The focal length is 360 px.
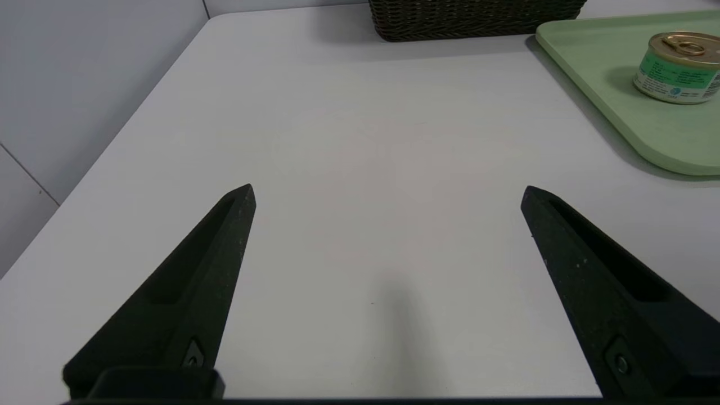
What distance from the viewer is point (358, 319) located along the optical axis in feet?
0.614

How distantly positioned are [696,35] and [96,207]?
51.1 centimetres

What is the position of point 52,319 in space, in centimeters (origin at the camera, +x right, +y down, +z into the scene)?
(-16.9, 6.3, 19.7)

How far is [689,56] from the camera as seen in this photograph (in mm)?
290

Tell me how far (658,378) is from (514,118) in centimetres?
27.5

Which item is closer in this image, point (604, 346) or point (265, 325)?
point (604, 346)

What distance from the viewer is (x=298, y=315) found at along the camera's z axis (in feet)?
0.626

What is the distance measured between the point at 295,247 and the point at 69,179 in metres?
0.221

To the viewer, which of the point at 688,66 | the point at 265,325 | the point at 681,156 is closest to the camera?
the point at 265,325

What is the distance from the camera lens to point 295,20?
0.512 metres

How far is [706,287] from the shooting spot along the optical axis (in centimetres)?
18.7

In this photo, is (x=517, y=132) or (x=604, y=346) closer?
(x=604, y=346)

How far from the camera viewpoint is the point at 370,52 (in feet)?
1.376

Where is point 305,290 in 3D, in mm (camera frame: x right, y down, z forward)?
(-30, 48, 202)

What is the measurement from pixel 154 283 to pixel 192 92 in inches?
13.95

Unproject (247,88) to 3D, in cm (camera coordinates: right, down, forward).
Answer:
(-11.6, -12.0, 37.5)

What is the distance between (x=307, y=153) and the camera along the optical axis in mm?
290

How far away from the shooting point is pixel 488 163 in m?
0.268

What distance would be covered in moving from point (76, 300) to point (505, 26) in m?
0.480

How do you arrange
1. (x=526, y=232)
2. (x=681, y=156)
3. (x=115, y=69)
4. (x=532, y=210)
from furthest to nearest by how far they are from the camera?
(x=115, y=69)
(x=681, y=156)
(x=526, y=232)
(x=532, y=210)

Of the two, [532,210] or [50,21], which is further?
[50,21]

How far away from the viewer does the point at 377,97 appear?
347 mm

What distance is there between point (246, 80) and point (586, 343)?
386mm
